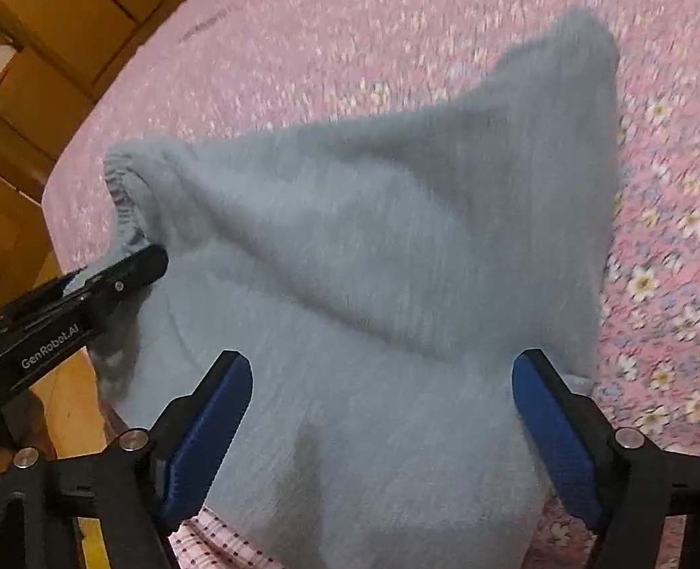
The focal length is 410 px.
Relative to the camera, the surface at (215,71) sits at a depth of 331 mm.
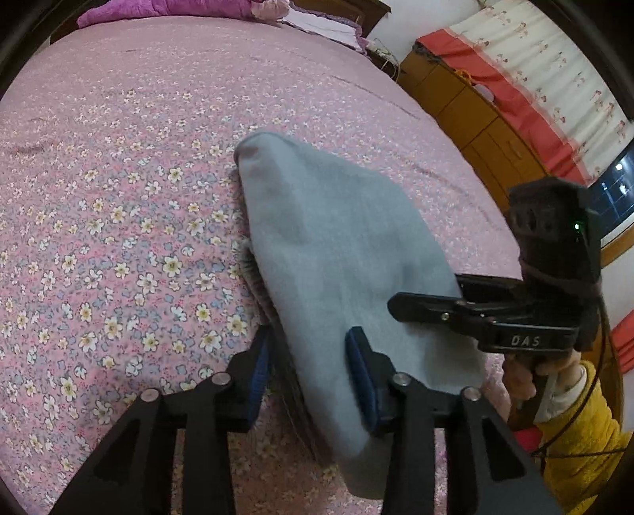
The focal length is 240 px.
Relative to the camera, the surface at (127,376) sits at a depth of 87 mm.
